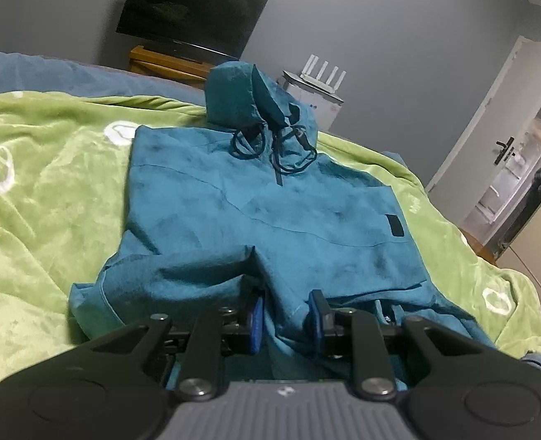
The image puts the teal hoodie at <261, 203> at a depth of 55 centimetres.
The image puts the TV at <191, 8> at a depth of 140 centimetres.
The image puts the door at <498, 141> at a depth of 193 centimetres.
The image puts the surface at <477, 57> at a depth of 197 centimetres.
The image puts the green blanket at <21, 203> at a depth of 29 centimetres.
